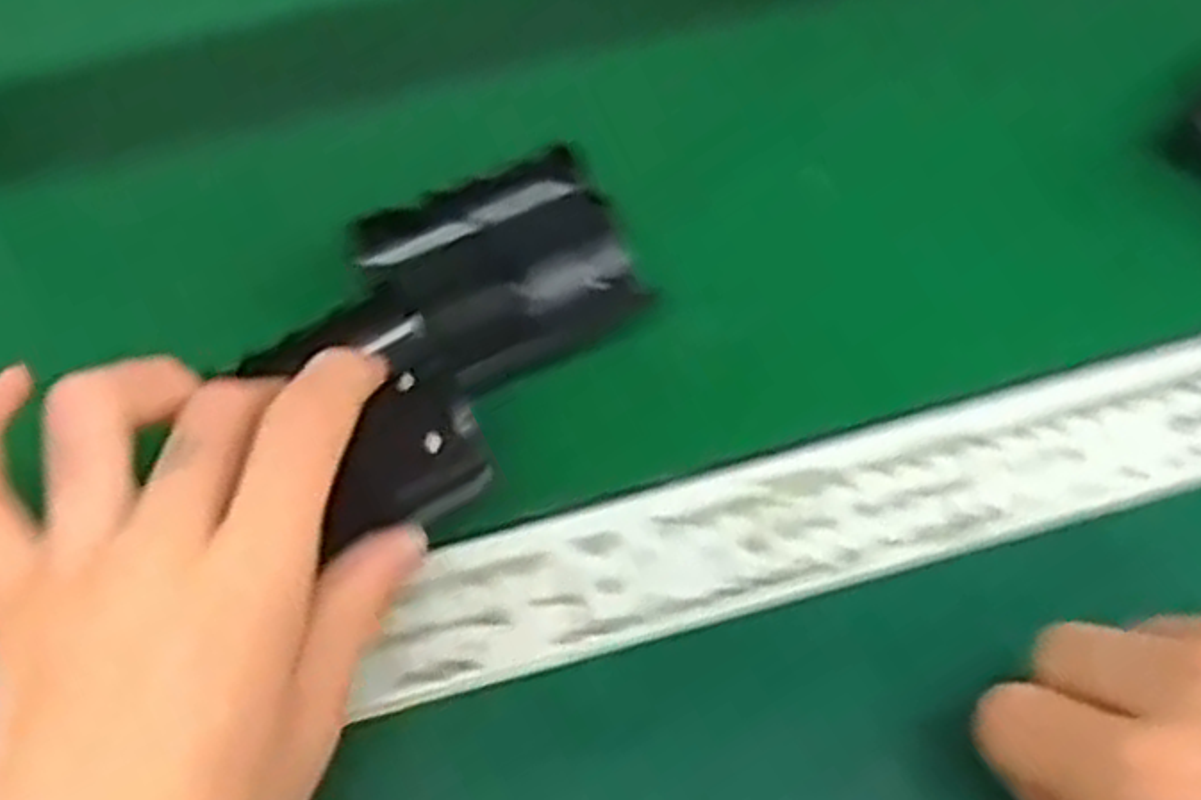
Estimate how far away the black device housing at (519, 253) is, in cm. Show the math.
Edges: (369, 288), (594, 185)
Physical span ≈ 7.8 cm
Span in the image = √((594 - 369)² + (288 - 185)²) = 247 px
Focal length ≈ 1250 px
Distance from the camera = focal length × physical span / span in the image = 1250 × 7.8 / 247 = 39.5 cm
